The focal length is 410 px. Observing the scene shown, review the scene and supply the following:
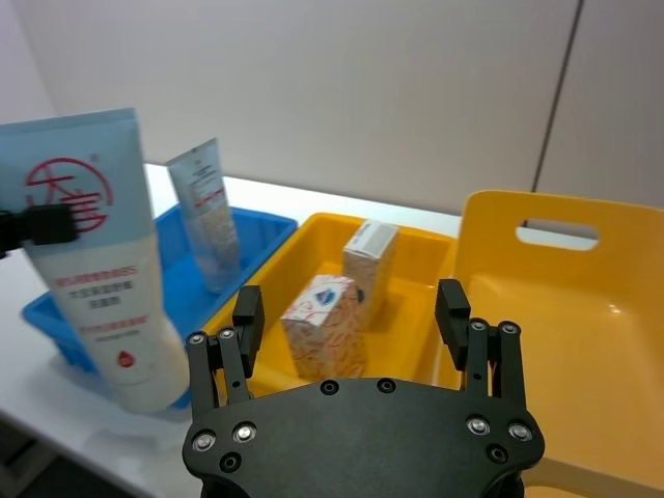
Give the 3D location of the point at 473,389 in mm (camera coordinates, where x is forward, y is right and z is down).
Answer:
(131, 45, 46)

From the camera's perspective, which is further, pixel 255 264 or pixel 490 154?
pixel 490 154

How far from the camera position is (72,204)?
0.191 m

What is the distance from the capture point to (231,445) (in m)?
0.107

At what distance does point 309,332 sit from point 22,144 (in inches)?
8.05

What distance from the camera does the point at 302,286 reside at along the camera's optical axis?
0.485 meters

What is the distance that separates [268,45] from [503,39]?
31.1 cm

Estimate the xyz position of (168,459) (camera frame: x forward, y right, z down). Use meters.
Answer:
(0.325, -0.133, 0.171)

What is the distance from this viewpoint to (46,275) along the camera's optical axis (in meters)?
0.204

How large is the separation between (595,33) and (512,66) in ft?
0.264

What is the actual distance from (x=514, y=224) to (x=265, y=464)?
38.0 centimetres

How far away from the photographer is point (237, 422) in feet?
0.371

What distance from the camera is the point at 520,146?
499mm

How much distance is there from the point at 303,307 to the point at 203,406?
0.594 feet

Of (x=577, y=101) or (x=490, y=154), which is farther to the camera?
(x=490, y=154)

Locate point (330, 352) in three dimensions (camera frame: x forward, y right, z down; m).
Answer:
(0.317, -0.003, 0.082)

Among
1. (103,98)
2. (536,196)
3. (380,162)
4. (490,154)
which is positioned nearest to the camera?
(536,196)

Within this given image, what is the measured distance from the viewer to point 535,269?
1.419 ft

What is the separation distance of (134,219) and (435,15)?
420mm

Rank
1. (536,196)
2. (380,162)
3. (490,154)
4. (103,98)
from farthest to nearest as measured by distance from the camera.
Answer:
1. (103,98)
2. (380,162)
3. (490,154)
4. (536,196)

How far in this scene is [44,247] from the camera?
19.6 cm

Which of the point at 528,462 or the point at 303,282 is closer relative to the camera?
the point at 528,462

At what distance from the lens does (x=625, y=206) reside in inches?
14.53
